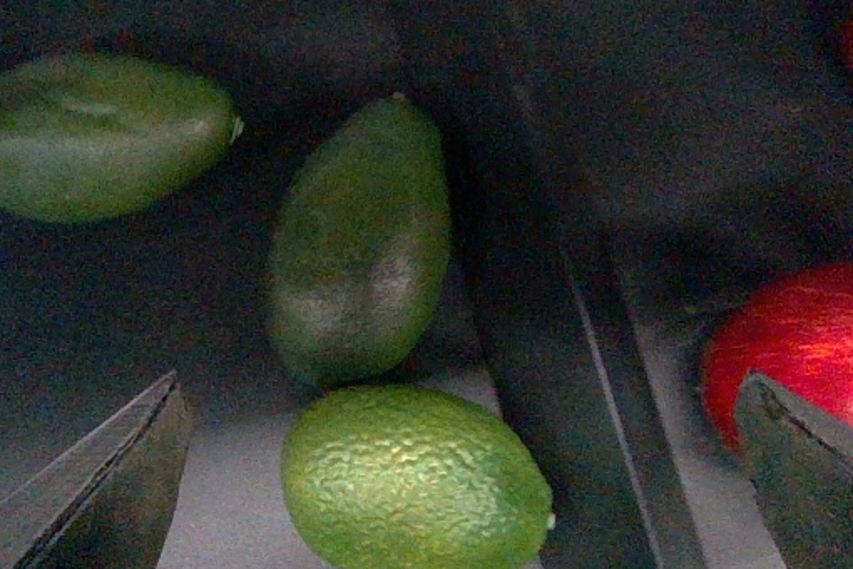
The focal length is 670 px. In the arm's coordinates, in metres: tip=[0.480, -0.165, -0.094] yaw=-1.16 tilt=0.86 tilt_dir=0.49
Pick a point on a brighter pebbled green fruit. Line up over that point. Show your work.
Brighter pebbled green fruit: at (418, 484)
Going straight down, the gripper lands at: (446, 427)
Offset right in the picture ≈ -0.008 m
Offset up in the picture ≈ -0.015 m
Picture right, in the arm's axes = (cos(yaw), sin(yaw)) = (cos(-1.16), sin(-1.16)) = (0.399, -0.917)
Picture up, in the arm's axes = (-sin(yaw), cos(yaw)) = (0.917, 0.399)
Move = offset right × picture right + offset up × picture up = -0.008 × (0.399, -0.917) + (-0.015) × (0.917, 0.399) = (-0.017, 0.001) m
Goal = tip + move = (0.480, -0.165) + (-0.017, 0.001) = (0.463, -0.164) m
Length of the move = √((-0.017)² + 0.001²) = 0.017 m
Lined up already (within 0.02 m)? 0.017 < 0.02, so yes
